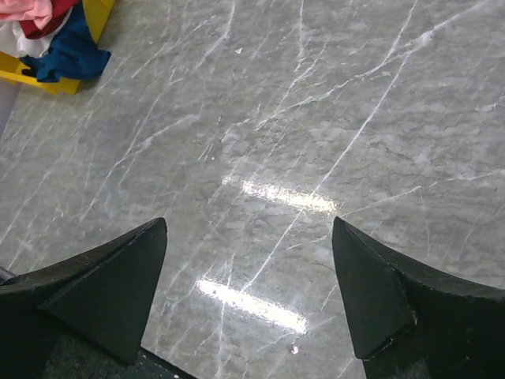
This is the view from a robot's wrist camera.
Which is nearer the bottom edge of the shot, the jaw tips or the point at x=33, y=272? the point at x=33, y=272
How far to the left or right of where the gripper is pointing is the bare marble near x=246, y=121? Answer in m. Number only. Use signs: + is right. -0.012
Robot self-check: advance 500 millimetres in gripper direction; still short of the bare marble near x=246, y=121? no
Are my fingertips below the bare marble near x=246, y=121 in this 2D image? yes
